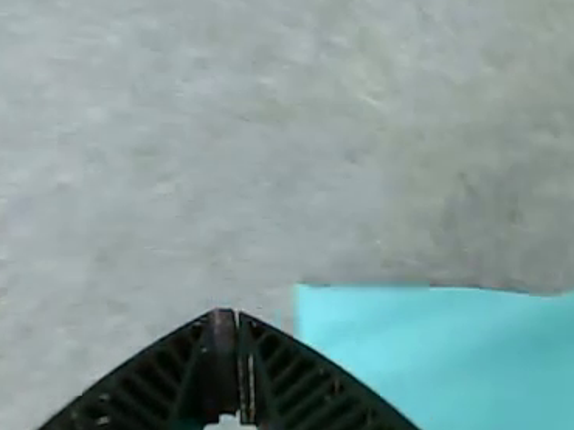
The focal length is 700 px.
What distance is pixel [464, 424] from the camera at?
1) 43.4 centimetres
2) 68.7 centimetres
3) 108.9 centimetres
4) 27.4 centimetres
4)

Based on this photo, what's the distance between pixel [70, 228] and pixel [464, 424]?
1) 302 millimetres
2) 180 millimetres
2)

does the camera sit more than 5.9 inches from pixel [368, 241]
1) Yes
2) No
1)

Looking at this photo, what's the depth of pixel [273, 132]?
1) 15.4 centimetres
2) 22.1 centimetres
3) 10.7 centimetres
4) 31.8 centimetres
4)

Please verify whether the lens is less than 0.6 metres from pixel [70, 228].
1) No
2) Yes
2)

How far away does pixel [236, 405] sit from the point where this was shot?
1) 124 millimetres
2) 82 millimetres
1)

